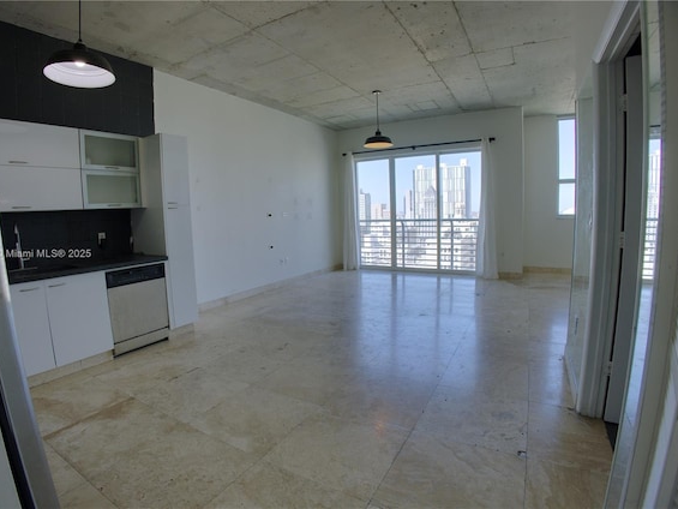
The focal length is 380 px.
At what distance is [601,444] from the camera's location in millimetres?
2128

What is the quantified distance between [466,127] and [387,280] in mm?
3115

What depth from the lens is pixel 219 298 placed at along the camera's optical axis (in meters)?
5.32

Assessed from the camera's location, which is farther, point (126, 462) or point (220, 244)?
point (220, 244)

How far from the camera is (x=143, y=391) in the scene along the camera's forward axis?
9.15 ft

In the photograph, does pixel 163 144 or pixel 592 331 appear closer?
pixel 592 331

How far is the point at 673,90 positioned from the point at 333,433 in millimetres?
2125

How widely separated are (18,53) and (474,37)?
422cm

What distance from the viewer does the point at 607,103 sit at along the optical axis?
2.18 metres

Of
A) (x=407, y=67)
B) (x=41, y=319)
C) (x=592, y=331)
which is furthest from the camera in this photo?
(x=407, y=67)

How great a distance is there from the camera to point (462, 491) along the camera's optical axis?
1788 millimetres

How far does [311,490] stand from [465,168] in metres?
6.53

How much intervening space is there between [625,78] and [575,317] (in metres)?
1.66

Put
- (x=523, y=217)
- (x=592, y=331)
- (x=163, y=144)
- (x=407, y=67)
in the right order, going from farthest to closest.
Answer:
1. (x=523, y=217)
2. (x=407, y=67)
3. (x=163, y=144)
4. (x=592, y=331)

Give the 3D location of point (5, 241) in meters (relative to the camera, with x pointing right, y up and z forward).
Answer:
(-2.89, 0.11, 3.16)

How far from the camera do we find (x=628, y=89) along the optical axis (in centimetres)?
213

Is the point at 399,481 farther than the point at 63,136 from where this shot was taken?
No

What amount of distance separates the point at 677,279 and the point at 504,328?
3359mm

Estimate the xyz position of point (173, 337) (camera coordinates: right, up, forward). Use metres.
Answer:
(-1.79, -0.90, 4.01)

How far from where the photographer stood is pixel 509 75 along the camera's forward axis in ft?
16.5

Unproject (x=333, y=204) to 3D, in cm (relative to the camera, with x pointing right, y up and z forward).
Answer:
(-14, 108, 820)

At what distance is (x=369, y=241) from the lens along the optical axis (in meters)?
8.27

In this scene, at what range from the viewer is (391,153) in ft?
25.1
